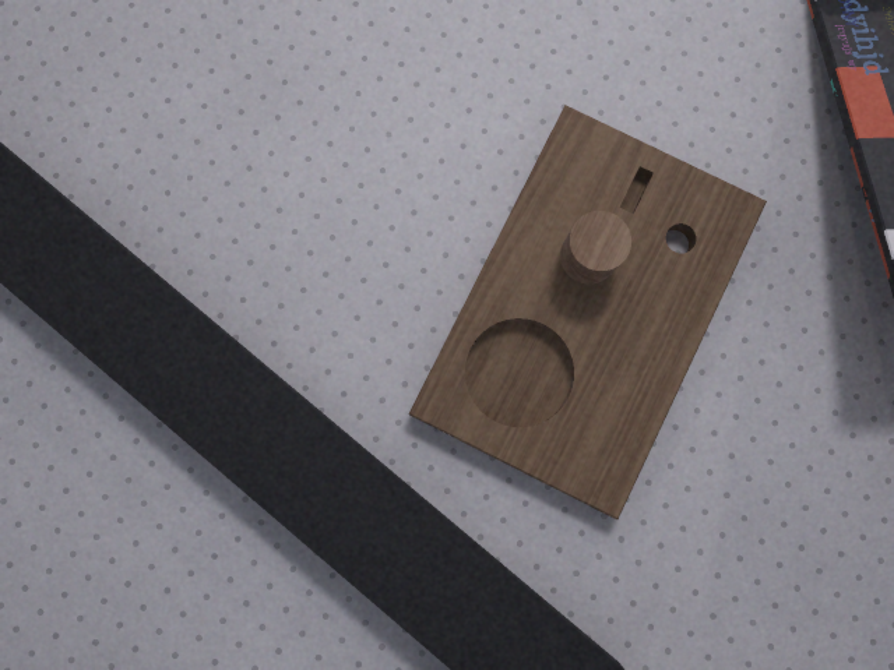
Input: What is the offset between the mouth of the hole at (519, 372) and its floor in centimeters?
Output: About 0.6 centimeters.
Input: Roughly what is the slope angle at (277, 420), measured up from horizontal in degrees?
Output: About 0°.
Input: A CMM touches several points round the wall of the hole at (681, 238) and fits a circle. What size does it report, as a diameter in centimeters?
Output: About 1.0 centimeters.
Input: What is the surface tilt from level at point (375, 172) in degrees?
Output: About 0°.
